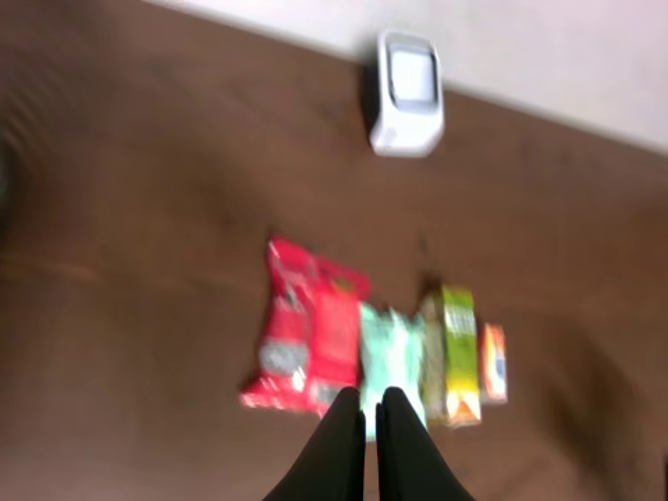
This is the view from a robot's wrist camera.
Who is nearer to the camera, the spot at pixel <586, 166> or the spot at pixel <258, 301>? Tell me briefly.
The spot at pixel <258, 301>, I think.

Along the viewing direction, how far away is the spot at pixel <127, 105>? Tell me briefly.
The camera is 485 millimetres from the spot at pixel <127, 105>.

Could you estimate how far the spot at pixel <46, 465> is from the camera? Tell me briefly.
About 359 millimetres from the camera.

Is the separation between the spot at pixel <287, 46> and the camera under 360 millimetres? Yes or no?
no

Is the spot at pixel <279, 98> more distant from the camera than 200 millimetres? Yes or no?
yes

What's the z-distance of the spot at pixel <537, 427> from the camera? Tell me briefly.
The depth is 524 millimetres.

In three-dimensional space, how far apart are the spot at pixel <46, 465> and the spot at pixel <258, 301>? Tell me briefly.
I'd say 210 millimetres.

